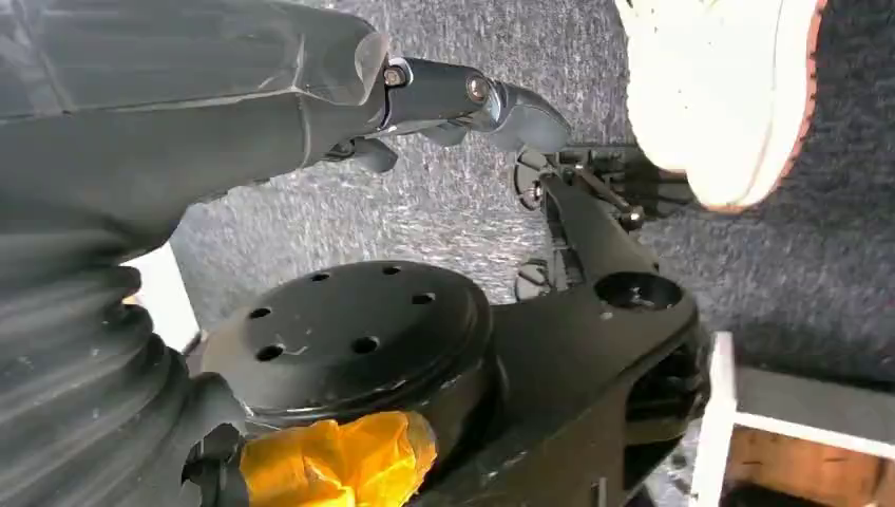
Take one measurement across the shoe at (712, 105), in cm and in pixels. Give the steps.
Actual size ≈ 13.8 cm
Edge pixels: (627, 105), (813, 105)
Size in pixels = 813 - 627 = 186 px
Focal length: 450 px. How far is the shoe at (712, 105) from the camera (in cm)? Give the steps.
Depth = focal length * actual size / size in pixels = 450 * 13.8 / 186 = 33.4 cm
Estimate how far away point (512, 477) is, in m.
0.147
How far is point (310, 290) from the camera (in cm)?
17.0
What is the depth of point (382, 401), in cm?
12.1
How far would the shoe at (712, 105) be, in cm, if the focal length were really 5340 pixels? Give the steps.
Depth = focal length * actual size / size in pixels = 5340 * 13.8 / 186 = 396.2 cm
